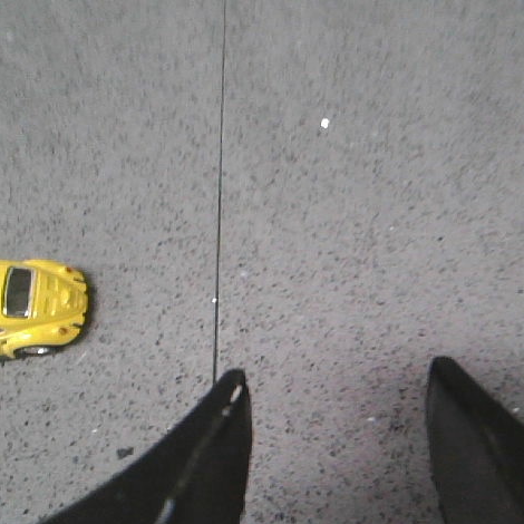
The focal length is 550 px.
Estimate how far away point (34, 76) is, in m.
0.366
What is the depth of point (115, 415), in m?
0.259
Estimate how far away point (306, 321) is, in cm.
27.5
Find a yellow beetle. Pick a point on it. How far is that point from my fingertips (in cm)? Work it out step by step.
Where the fingertips would meet: pixel (347, 405), depth ≈ 11.7 cm
Yellow beetle: pixel (32, 300), depth ≈ 26.0 cm
Ahead = object depth - fingertip depth = 26.0 - 11.7 = 14.3 cm
Right of the fingertips ≈ -14.4 cm
Down from the fingertips ≈ -1.0 cm
Distance = √(ahead² + right² + down²) = √(14.3² + (-14.4)² + (-1.0)²) = 20.3 cm
